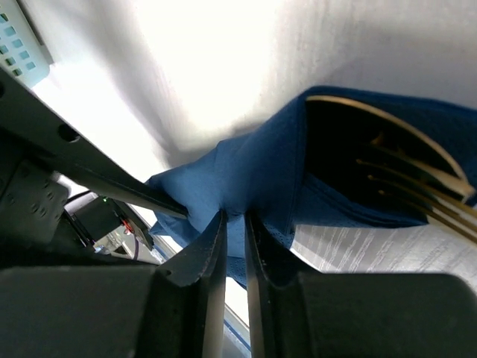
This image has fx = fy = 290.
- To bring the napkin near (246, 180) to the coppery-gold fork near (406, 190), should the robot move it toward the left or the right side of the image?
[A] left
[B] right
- [B] right
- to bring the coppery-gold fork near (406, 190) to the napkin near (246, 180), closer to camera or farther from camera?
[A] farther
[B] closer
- [A] farther
